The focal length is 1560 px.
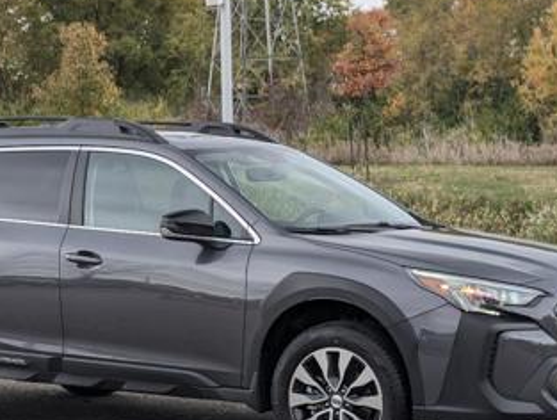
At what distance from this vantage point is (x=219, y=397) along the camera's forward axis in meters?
8.25

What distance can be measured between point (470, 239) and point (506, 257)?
0.49 meters

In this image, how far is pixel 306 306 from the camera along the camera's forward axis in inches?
318

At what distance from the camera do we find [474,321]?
25.1 feet

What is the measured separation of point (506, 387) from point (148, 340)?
1973mm

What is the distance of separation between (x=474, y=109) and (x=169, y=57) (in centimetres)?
1919

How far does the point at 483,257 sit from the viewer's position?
8005mm

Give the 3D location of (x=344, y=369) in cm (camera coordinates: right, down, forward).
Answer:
(33, 80, 784)

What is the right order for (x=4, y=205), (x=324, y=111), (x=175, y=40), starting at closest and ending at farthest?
(x=4, y=205) < (x=324, y=111) < (x=175, y=40)

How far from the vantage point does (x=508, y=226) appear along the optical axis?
76.3ft

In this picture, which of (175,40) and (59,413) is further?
(175,40)

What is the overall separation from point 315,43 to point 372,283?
68.2m

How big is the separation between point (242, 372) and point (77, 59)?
102ft

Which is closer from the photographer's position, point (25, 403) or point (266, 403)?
point (266, 403)

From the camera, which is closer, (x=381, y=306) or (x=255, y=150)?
(x=381, y=306)

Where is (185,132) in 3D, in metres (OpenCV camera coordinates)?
(-0.55, -0.46, 9.32)

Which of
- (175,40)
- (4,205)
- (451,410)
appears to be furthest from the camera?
(175,40)

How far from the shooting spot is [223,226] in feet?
27.2

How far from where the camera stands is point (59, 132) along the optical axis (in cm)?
919

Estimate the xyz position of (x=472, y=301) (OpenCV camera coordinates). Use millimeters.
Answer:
(950, 450, 7701)

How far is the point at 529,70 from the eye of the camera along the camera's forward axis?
2206 inches

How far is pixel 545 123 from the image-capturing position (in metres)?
56.1

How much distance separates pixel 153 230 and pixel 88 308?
0.58 m
